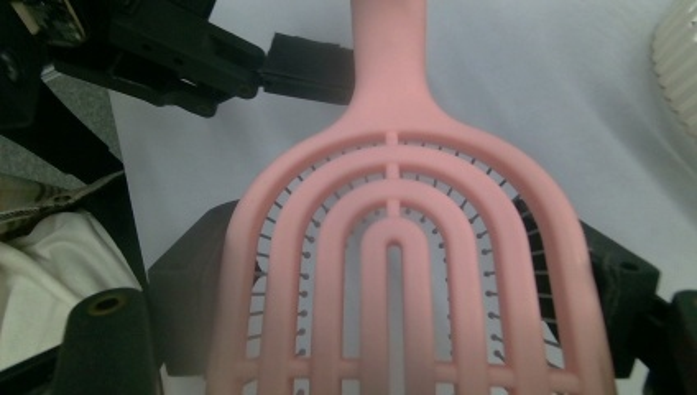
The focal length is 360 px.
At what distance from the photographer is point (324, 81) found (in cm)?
12.9

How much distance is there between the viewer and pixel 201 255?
71 mm

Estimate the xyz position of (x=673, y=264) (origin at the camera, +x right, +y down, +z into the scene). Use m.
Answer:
(0.153, 0.032, 0.167)

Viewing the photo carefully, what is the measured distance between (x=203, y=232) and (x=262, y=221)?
0.013 metres

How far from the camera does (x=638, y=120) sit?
187 millimetres

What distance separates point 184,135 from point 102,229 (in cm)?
17.2

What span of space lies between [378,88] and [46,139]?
45.9 cm

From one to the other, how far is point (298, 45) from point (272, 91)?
0.067 ft

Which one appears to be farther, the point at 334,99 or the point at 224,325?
the point at 334,99

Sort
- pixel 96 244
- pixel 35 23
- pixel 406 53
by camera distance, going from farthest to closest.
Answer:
pixel 96 244, pixel 35 23, pixel 406 53

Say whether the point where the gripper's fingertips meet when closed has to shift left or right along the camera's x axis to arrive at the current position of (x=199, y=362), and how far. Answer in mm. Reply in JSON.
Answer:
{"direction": "left", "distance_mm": 37}

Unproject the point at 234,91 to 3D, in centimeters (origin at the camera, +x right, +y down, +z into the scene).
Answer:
(-4.3, -3.9, 13.3)

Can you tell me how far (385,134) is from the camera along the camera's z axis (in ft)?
0.275

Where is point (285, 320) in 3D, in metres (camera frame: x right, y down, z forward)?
(-0.012, 0.024, 0.068)

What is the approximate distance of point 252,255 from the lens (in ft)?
0.253

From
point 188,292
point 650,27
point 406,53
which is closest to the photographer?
point 188,292

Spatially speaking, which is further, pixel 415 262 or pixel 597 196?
pixel 597 196

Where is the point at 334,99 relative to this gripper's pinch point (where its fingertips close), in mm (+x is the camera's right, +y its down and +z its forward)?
(-14, -43, 22)

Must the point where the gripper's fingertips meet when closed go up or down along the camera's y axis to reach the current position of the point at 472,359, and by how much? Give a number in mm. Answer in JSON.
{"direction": "down", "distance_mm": 22}

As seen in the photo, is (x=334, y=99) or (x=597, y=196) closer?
(x=334, y=99)

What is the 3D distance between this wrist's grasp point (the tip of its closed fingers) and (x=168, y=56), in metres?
0.089

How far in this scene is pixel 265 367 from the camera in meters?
0.064

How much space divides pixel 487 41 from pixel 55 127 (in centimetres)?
44.5

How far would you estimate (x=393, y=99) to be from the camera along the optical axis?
8.6cm

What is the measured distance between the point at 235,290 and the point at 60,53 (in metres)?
0.110

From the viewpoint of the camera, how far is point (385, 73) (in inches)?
3.45

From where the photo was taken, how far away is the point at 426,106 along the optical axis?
85mm
